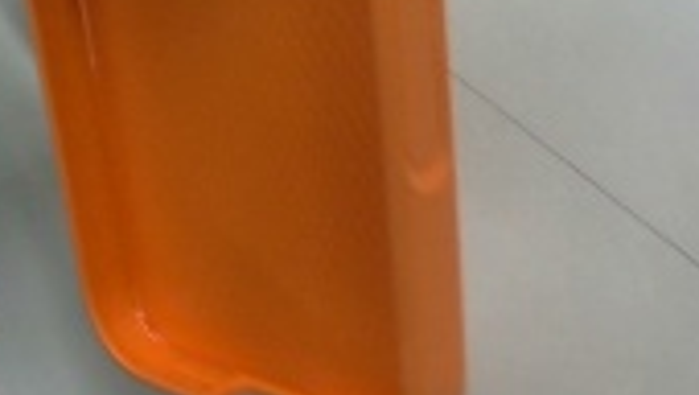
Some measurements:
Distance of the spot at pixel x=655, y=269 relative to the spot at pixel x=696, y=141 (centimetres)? 4.2 centimetres
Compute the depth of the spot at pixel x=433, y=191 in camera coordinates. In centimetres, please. 11.5 centimetres
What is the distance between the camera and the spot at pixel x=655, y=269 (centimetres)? 21.9 centimetres
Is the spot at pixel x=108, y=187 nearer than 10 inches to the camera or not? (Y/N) Y
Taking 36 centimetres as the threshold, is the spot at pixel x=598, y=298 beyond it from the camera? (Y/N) N
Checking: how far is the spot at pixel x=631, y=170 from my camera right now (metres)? 0.239 metres
